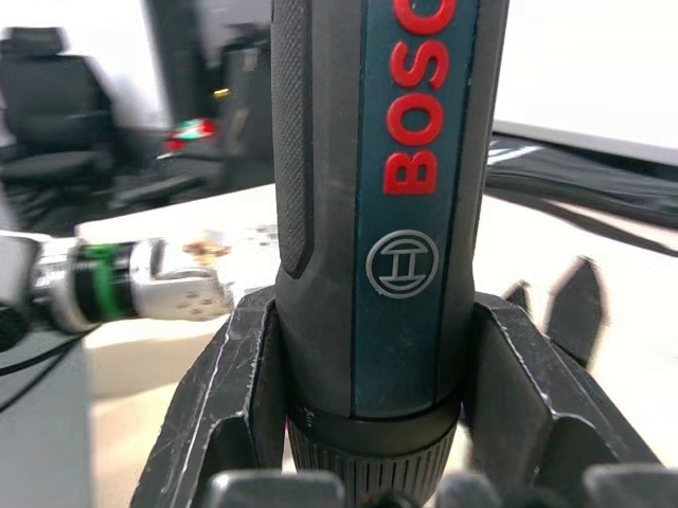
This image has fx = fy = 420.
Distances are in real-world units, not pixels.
[request] How far is it from the point at x=479, y=357 over to the point at x=540, y=406? Round it.
[reply] about 2 centimetres
[request] For this image, determine the depth of the point at x=479, y=357. Round it.
[reply] about 8 centimetres
[request] Please give distance of the point at x=425, y=330 from the point at x=274, y=343. Round it.
[reply] about 3 centimetres
[request] Please determine whether the point at x=639, y=236 is closer to the camera than the point at x=443, y=385. Yes or no?
[reply] no
[request] how far is the point at x=443, y=385 from the point at x=639, y=236 in real life
Round it.
[reply] about 51 centimetres
[request] Report the depth value at the point at x=540, y=406. Round it.
[reply] about 6 centimetres
[request] how far away is the point at x=274, y=343 from the camera in this shot
Round it.
[reply] about 7 centimetres
[request] Depth estimate for the point at x=425, y=330, please. Round it.
[reply] about 7 centimetres
